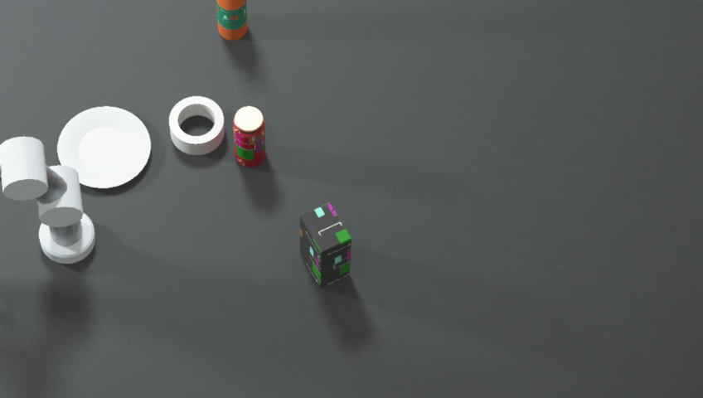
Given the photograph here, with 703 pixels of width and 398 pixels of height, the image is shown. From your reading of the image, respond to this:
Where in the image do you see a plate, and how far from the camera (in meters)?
(104, 146), 4.480 meters

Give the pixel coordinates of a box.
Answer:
(325, 245)

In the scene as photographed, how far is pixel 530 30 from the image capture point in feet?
15.198

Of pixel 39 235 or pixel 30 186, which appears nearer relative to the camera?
pixel 30 186

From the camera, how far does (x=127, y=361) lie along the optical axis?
426.9 centimetres

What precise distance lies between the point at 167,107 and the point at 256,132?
267mm

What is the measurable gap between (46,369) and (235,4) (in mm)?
832

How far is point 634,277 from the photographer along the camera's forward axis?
437.5 cm

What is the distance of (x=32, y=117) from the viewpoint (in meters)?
4.512

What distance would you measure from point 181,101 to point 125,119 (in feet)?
0.401

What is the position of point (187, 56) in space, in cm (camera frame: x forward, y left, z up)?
(458.5, 33.8, 29.3)

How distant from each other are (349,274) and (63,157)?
0.625 metres

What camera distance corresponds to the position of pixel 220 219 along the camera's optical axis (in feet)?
14.482

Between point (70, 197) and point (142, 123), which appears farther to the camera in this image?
point (142, 123)

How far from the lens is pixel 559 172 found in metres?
4.479

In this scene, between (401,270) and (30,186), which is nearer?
(30,186)

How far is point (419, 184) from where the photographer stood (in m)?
4.460

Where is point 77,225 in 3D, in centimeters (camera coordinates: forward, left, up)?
(429.6, 53.0, -5.0)

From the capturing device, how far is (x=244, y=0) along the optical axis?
4508 mm
